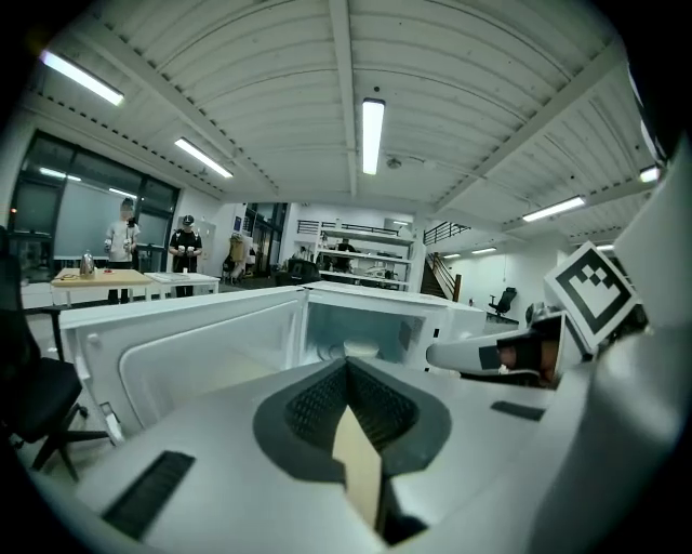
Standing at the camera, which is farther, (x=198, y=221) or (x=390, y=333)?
(x=198, y=221)

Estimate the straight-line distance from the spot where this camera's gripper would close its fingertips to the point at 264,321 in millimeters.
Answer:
182

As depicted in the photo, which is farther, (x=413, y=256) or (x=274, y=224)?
(x=274, y=224)

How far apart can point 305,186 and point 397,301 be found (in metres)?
3.900

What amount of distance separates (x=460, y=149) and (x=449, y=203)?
4.409ft

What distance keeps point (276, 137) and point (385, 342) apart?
2893 mm

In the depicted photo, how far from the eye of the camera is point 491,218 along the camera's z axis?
122.38 inches

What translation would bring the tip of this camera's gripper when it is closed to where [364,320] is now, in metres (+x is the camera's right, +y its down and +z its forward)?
(0.072, 0.122, 0.524)

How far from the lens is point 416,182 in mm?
2682

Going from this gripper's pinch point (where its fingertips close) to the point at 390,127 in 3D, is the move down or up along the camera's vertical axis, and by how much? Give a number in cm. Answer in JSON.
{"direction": "up", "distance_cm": 189.0}

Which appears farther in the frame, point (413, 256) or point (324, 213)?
point (324, 213)

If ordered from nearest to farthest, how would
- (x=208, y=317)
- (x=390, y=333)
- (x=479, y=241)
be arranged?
(x=208, y=317) → (x=390, y=333) → (x=479, y=241)

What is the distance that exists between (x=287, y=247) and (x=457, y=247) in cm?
539.6

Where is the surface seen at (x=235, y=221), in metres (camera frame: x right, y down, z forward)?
(-3.057, -1.547, 3.966)

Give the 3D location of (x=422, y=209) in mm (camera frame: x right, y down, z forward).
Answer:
(1761, -1532, 3383)

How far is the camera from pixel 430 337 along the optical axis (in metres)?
0.357

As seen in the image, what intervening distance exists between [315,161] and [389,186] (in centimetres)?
153.7

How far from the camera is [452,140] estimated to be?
1496mm

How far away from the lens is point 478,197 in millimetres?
2511

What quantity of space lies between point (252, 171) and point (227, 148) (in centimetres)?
74.2

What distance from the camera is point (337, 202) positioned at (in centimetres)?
359.5

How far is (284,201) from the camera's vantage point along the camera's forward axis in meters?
3.743

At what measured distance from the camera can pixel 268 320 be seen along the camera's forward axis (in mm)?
246

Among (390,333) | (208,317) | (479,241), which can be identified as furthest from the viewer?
(479,241)

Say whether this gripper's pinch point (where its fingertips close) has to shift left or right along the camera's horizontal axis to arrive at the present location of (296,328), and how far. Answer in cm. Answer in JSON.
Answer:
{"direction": "left", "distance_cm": 11.5}

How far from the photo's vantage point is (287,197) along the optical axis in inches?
144.38

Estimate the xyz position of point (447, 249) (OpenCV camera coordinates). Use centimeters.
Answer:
(335.1, -89.2, 484.0)
